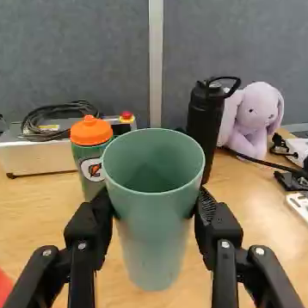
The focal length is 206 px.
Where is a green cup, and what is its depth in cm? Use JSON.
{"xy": [153, 239], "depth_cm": 15.8}
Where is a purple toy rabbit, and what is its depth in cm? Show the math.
Pixel: (254, 114)
Edge pixels: (241, 151), (262, 82)
Size in the image = sqrt((262 - 241)^2 + (151 - 82)^2) = 72 px
True size: about 19.5 cm
Depth = focal length * true size / size in the image = 206 * 19.5 / 72 = 55.8 cm
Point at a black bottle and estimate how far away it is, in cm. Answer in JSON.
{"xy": [205, 126], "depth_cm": 42.2}
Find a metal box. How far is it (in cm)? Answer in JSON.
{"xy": [45, 151], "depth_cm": 49.6}
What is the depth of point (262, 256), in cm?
11.5
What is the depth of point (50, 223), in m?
0.420
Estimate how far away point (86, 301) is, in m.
0.093
